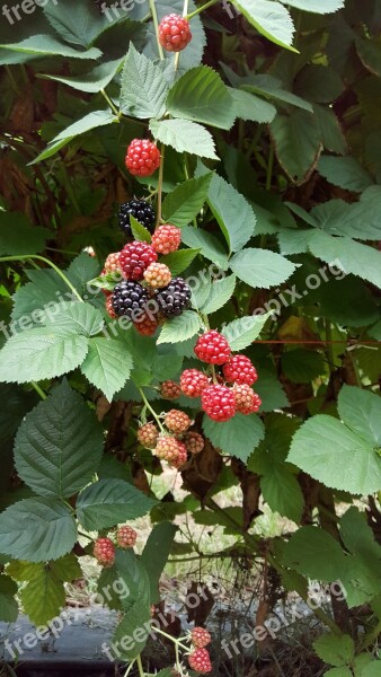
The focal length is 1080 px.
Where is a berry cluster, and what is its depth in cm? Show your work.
Location: (108, 545)
Opposite edges: (96, 559), (134, 529)
Size in pixels = sqrt((134 - 96)^2 + (559 - 529)^2) = 48 px
True size ≈ 2.9 cm
Depth = focal length * true size / size in pixels = 1080 * 2.9 / 48 = 65.2 cm
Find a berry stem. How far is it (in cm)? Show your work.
Location: (151, 410)
Opposite edges: (138, 388), (164, 431)
Size in pixels = sqrt((164 - 138)^2 + (431 - 388)^2) = 50 px
True size ≈ 2.8 cm
Depth = focal length * true size / size in pixels = 1080 * 2.8 / 50 = 60.5 cm
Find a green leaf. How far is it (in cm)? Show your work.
Location: (59, 445)
Opposite edges: (47, 497), (67, 383)
Size in pixels = sqrt((67 - 47)^2 + (497 - 383)^2) = 116 px
True size ≈ 7.2 cm
Depth = focal length * true size / size in pixels = 1080 * 7.2 / 116 = 67.0 cm
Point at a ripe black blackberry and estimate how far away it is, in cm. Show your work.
Location: (174, 297)
Opposite edges: (164, 314), (184, 281)
Size in pixels = sqrt((184 - 164)^2 + (314 - 281)^2) = 39 px
True size ≈ 2.0 cm
Depth = focal length * true size / size in pixels = 1080 * 2.0 / 39 = 55.4 cm
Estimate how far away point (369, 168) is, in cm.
79.2
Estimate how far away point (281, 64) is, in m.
0.768
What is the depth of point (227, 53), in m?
0.803
